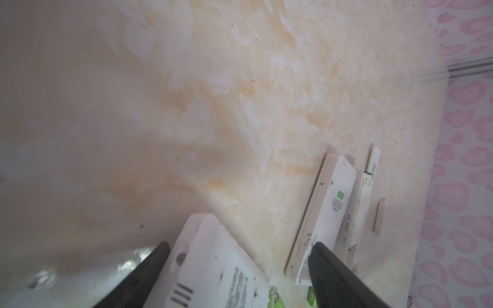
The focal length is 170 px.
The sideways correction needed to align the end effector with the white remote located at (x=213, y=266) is 1.3 centimeters left.
